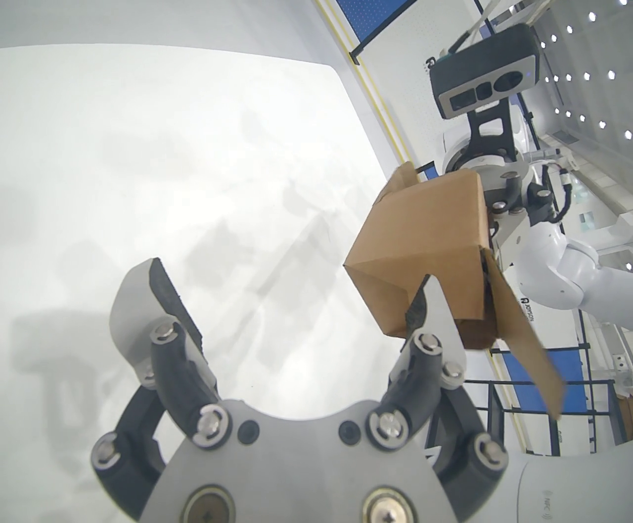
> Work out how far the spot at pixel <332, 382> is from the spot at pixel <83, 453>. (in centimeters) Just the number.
25.6
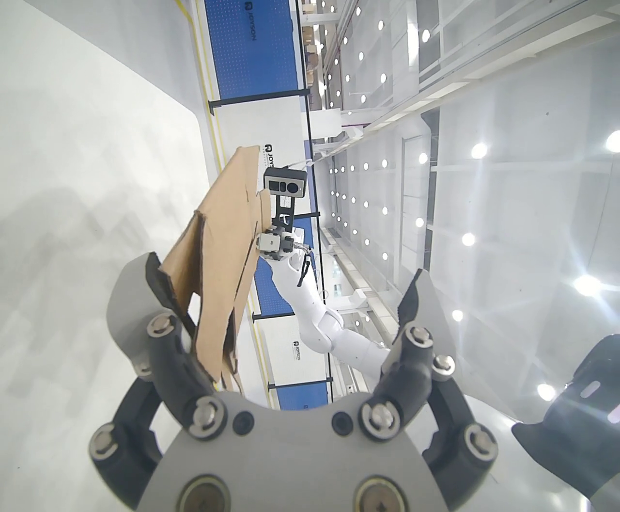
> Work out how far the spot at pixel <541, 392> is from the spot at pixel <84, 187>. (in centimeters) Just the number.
506.2
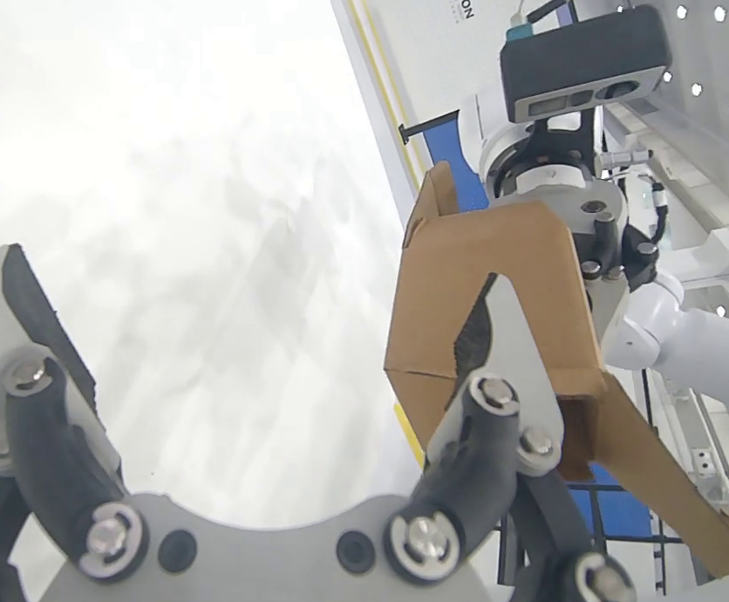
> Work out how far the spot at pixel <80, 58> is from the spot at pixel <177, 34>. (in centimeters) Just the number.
10.0
